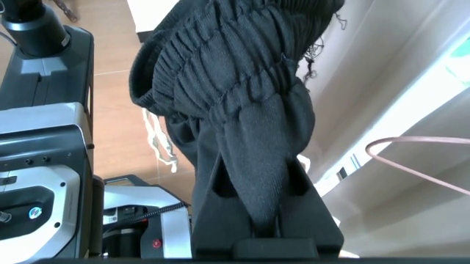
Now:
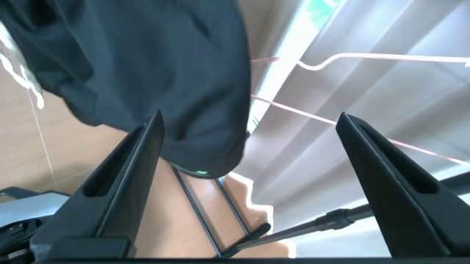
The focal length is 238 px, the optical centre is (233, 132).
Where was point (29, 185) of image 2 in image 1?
[141, 174]
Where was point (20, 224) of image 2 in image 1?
[133, 207]
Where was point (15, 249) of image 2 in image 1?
[127, 227]
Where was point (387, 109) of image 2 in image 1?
out of view
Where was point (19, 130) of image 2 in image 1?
[142, 127]
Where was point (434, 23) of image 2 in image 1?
out of view
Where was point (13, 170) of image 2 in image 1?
[132, 159]
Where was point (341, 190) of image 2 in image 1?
out of view
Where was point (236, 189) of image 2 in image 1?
hidden
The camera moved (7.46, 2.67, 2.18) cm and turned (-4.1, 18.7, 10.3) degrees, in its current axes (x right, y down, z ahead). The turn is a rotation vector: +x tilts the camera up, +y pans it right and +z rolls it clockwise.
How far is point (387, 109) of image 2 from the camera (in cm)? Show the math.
Same point in image 1: out of view, so can't triangulate
Depth by eye ~ 47.5 cm
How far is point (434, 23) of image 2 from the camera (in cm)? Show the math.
Same point in image 1: out of view, so can't triangulate
Depth by eye ~ 34.7 cm
